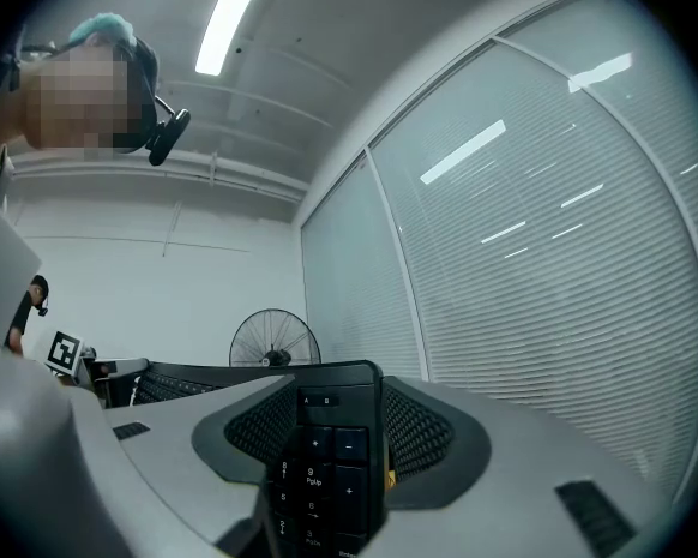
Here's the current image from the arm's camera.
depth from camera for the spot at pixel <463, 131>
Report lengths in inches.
22.8 in
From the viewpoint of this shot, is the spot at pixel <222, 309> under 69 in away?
Yep
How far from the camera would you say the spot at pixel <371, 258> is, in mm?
1006 mm
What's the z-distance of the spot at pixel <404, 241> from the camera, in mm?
832 mm
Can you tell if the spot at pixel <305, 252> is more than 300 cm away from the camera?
Nope
